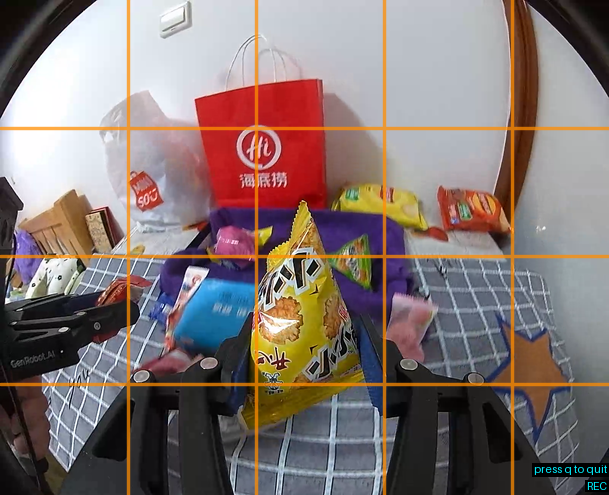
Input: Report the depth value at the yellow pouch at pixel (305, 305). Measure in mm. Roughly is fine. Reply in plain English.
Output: About 84 mm.
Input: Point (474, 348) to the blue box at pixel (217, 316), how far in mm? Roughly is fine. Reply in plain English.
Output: Just about 302 mm.
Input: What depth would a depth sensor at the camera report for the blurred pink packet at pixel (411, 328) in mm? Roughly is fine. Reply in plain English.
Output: About 230 mm from the camera.
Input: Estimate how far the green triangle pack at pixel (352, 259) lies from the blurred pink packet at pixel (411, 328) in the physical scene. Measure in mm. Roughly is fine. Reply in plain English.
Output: Just about 120 mm.
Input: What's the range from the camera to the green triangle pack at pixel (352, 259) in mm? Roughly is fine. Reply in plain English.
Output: The green triangle pack at pixel (352, 259) sits about 308 mm away.
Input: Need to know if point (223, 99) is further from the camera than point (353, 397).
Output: Yes
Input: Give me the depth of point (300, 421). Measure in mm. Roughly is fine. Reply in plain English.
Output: The depth is 187 mm.
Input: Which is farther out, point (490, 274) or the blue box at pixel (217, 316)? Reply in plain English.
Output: It would be point (490, 274).
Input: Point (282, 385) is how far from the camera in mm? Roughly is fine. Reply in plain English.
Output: Close to 82 mm.
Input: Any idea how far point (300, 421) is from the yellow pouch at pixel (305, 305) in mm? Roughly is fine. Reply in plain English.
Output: I get 174 mm.
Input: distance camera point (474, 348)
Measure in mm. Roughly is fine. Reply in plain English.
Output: That's 222 mm.
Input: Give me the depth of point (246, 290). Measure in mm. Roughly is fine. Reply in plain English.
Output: Point (246, 290) sits about 245 mm away.
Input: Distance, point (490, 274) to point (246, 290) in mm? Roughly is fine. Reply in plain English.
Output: 383 mm or so.
